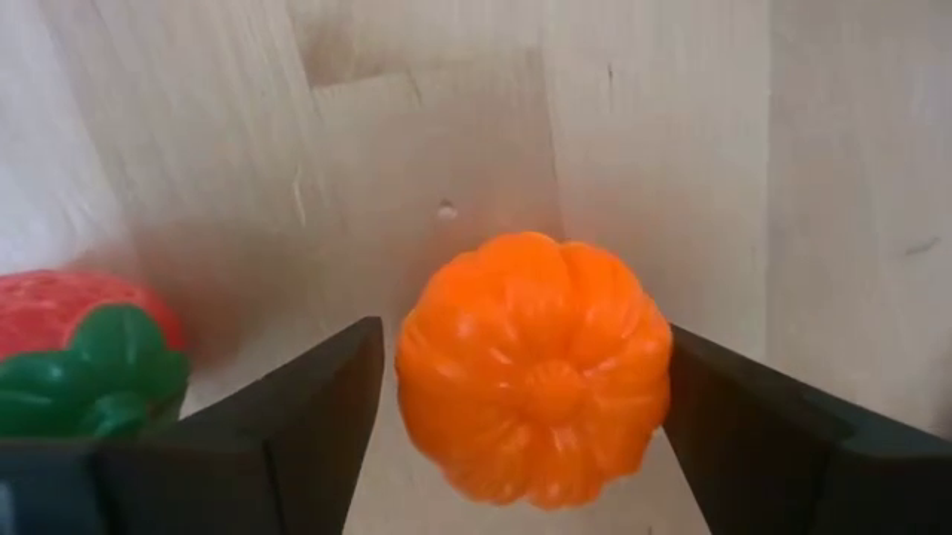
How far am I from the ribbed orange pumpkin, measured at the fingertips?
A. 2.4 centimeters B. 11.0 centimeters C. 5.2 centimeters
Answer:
A
